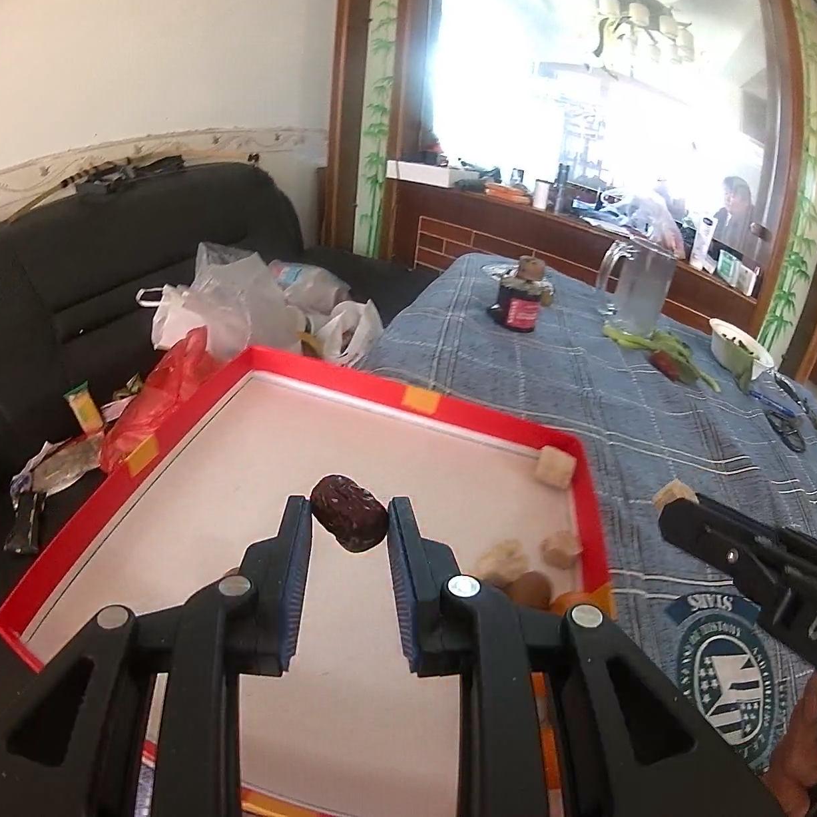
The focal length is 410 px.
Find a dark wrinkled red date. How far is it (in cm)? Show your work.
Pixel: (349, 513)
Edges: (319, 480), (379, 543)
Size in pixels = sqrt((379 - 319)^2 + (543 - 480)^2) = 87 px
Real size: about 2.6 cm
Distance = focal length * real size / size in pixels = 410 * 2.6 / 87 = 12.3 cm
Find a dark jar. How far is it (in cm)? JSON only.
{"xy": [520, 301], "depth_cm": 44.4}
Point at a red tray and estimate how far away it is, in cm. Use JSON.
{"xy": [423, 410], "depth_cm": 29.1}
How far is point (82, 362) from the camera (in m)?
0.730
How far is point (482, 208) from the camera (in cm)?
103.8
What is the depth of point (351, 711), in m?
0.133
